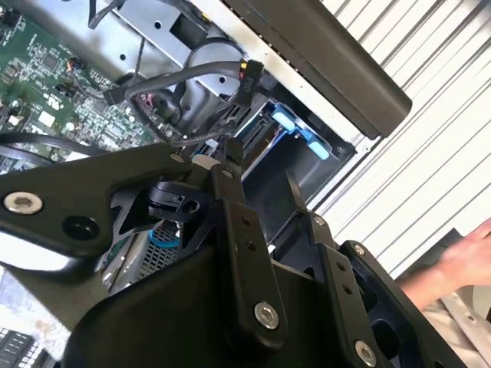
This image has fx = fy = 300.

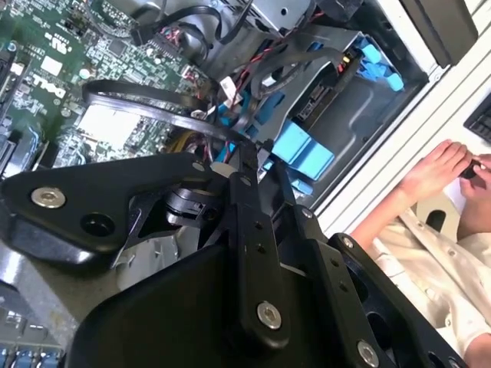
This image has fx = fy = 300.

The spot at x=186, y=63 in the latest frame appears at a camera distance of 298 mm.
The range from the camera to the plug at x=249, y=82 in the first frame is 153 mm.
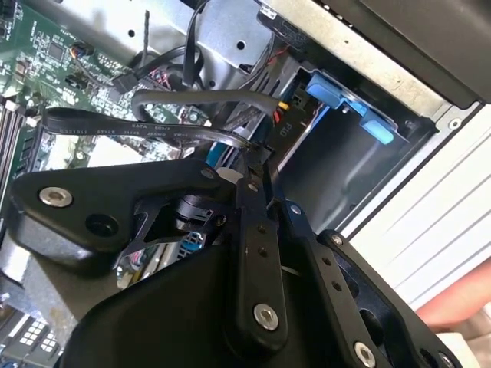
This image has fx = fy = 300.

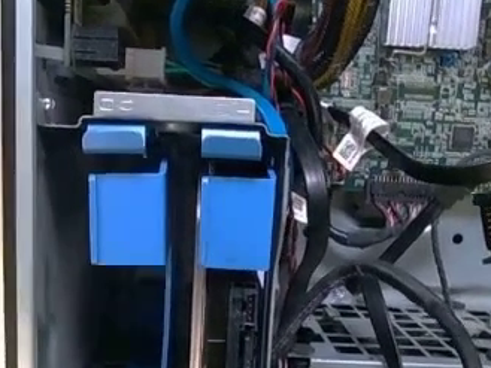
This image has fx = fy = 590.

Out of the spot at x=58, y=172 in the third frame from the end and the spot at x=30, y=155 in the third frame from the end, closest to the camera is the spot at x=58, y=172 in the third frame from the end.
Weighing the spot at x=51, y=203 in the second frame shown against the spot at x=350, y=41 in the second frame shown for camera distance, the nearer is the spot at x=51, y=203 in the second frame shown.
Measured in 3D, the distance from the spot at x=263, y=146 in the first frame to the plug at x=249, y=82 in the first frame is 65 mm.
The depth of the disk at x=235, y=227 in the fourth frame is 165 mm.
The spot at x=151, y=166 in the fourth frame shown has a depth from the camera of 166 mm.
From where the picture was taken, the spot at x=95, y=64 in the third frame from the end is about 273 mm away.
